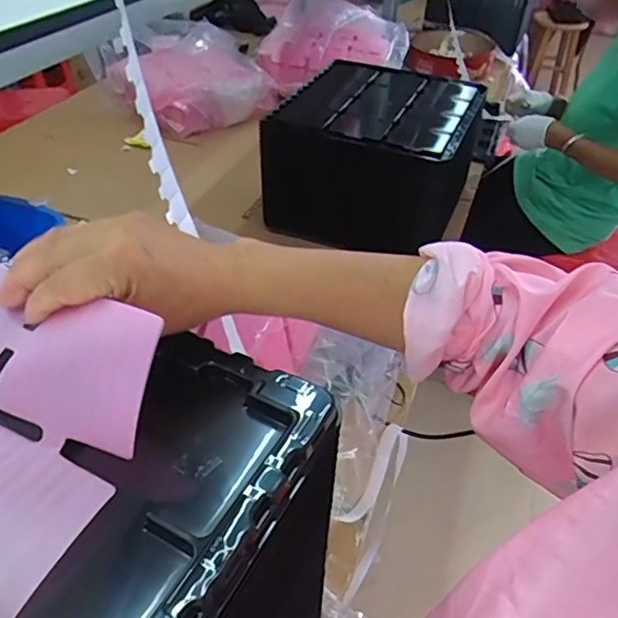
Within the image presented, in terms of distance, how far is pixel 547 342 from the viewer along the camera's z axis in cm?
30.3

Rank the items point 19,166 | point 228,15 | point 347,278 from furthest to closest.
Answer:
point 228,15, point 19,166, point 347,278

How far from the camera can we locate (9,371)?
0.29 m

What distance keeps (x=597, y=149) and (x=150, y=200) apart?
989 mm

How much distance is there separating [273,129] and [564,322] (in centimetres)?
78.3

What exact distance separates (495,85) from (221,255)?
1.75m

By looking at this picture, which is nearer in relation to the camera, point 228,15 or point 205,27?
point 205,27

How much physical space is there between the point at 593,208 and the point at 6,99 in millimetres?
2199

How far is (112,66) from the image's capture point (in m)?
1.44

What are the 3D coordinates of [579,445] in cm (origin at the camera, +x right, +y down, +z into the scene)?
(13.3, 6.7, 26.9)

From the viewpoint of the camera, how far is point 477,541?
56.49 inches

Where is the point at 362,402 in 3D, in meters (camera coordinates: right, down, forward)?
(0.073, 0.127, 0.741)

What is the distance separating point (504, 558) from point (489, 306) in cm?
14.0

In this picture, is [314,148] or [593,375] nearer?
[593,375]

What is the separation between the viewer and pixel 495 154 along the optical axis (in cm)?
145.2

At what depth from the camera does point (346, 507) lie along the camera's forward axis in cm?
67.2

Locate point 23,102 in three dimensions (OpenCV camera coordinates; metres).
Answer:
(-1.152, -0.834, 2.199)

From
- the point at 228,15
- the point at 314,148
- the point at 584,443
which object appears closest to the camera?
the point at 584,443

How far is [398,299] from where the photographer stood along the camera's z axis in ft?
1.08

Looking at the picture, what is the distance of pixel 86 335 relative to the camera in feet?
0.90

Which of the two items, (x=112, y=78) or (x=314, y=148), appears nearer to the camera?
(x=314, y=148)

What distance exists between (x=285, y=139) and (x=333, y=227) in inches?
8.14

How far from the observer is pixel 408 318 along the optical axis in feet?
1.06
